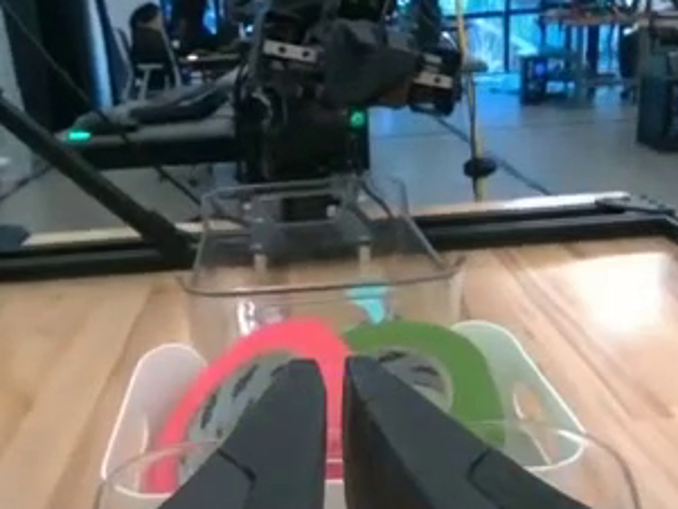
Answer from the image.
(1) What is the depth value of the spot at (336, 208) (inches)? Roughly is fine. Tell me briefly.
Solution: In this image, the depth of the spot at (336, 208) is roughly 29 in.
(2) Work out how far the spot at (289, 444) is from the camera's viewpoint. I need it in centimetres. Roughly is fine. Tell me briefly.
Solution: The estimated depth of the spot at (289, 444) from the camera is 8 cm.
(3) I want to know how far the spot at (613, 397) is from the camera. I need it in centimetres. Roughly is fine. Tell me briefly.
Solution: Relative to the camera, the spot at (613, 397) sits at a depth of 49 cm.
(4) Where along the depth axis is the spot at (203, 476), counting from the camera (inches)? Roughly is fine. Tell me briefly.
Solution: The range from the camera to the spot at (203, 476) is 3 in.
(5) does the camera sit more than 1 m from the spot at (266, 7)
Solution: no
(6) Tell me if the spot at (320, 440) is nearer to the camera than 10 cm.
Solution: yes
